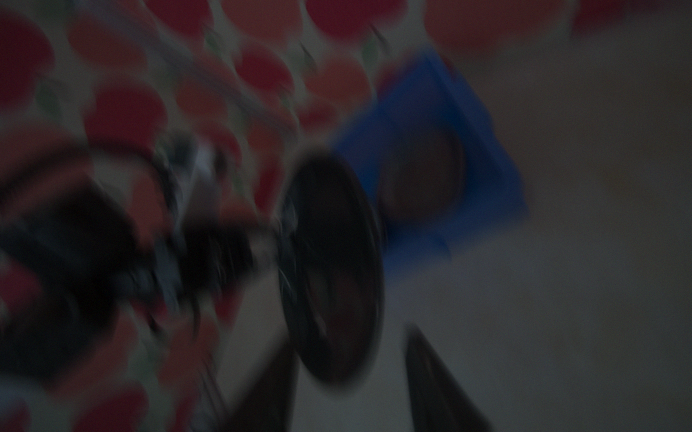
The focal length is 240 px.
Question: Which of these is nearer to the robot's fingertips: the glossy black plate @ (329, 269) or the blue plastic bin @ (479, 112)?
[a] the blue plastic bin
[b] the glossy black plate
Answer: [b]

